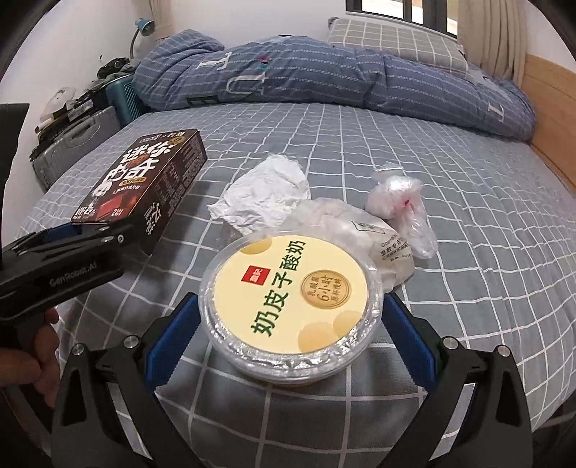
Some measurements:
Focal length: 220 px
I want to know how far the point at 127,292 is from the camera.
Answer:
0.158 metres
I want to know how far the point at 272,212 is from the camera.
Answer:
0.177 metres
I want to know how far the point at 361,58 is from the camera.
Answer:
0.520 metres
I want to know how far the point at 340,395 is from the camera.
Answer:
0.107 metres
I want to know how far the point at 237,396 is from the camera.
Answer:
0.109 metres
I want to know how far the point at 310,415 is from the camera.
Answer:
0.099 metres
